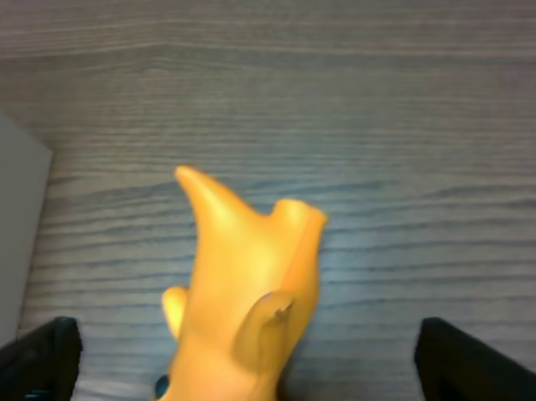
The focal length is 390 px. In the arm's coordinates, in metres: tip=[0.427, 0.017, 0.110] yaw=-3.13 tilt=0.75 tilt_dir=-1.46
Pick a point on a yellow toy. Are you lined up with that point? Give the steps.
Yellow toy: at (239, 316)
Spot straight below the gripper: (253, 336)
Offset right in the image ≈ -0.006 m
Offset up in the image ≈ 0.007 m
Image right, in the arm's axes = (cos(yaw), sin(yaw)) = (cos(-3.13), sin(-3.13)) = (-1.000, -0.012)
Image up, in the arm's axes = (-sin(yaw), cos(yaw)) = (0.012, -1.000)
Move = offset right · image right + offset up · image up = -0.006 · (-1.000, -0.012) + 0.007 · (0.012, -1.000) = (0.006, -0.007) m
Target = tip + move = (0.427, 0.017) + (0.006, -0.007) = (0.433, 0.010) m
Distance to move = √(0.006² + (-0.007)²) = 0.009 m
Lined up (within 0.02 m)? 0.009 < 0.02, so yes
